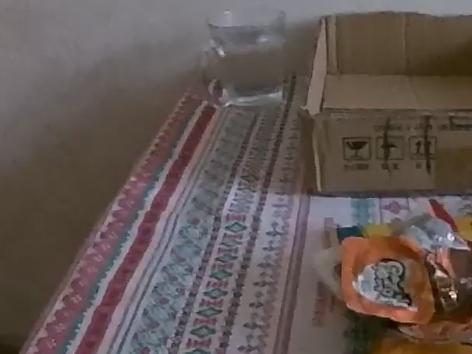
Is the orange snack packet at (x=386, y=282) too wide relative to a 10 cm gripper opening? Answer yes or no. no
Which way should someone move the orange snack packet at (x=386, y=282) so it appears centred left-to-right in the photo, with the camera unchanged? left
